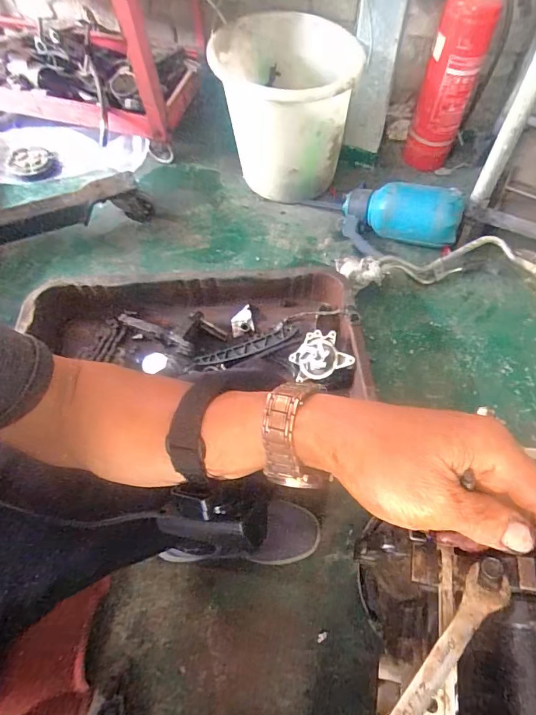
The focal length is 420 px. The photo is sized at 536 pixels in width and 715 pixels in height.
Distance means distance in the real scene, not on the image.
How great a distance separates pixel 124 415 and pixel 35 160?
46.19 inches

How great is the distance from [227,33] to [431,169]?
0.633m

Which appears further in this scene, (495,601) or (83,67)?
(83,67)

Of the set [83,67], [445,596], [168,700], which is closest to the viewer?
[445,596]

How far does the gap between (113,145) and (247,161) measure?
394 millimetres

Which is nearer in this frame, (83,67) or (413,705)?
(413,705)

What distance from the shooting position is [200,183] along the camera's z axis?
1.159 metres

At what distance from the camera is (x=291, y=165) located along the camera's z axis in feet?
3.311

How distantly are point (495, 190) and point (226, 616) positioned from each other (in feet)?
3.352

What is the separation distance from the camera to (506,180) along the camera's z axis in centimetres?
90.4

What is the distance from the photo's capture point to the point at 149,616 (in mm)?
656

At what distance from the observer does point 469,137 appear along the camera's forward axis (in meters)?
1.090

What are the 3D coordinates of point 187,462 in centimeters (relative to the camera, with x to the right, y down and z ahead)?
(-4.7, 6.5, 26.3)

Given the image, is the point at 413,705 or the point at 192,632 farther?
the point at 192,632

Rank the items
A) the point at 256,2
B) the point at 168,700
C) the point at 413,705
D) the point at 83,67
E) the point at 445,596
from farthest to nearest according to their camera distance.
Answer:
1. the point at 83,67
2. the point at 256,2
3. the point at 168,700
4. the point at 445,596
5. the point at 413,705

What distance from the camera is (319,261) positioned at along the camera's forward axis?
101.2 cm

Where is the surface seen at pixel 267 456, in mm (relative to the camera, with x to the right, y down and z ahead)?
(2, 56, 235)

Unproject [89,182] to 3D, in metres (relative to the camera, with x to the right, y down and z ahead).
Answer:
(-0.445, -0.446, 1.162)

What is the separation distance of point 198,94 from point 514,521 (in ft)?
4.458

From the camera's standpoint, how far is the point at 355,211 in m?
1.041

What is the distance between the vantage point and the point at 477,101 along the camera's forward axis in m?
1.039

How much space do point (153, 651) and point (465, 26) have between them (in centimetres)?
131.9

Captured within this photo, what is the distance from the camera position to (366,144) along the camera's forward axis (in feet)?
3.753
